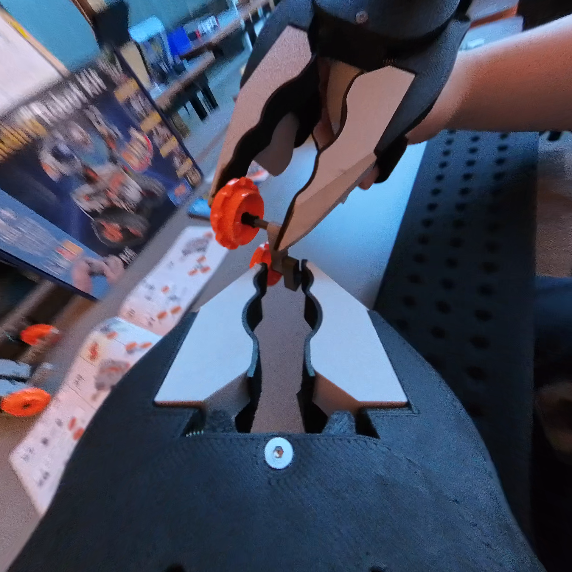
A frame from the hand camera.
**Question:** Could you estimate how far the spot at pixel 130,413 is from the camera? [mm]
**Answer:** 61 mm.

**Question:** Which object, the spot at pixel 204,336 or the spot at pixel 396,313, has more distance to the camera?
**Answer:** The spot at pixel 396,313.

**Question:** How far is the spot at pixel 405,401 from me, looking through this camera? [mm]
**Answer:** 64 mm.

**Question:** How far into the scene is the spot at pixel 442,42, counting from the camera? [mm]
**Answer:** 110 mm.

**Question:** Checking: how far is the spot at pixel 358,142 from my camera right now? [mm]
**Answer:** 112 mm.

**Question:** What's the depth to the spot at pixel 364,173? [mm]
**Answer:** 116 mm.

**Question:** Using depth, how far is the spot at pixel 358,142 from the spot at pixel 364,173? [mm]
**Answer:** 14 mm.

